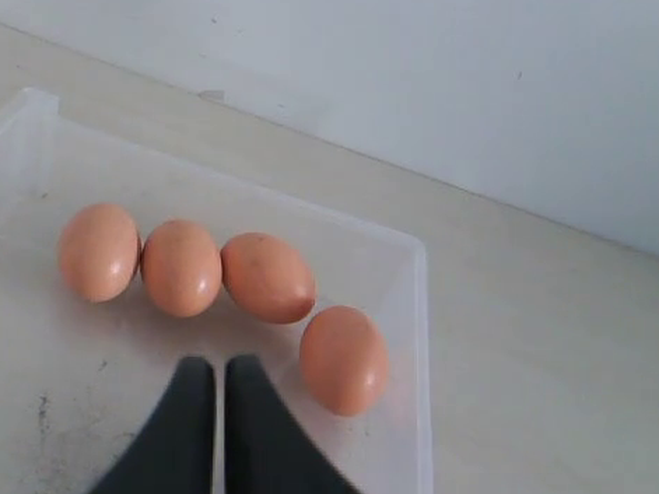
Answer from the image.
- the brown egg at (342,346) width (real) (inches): 1.9
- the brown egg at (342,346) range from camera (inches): 13.1
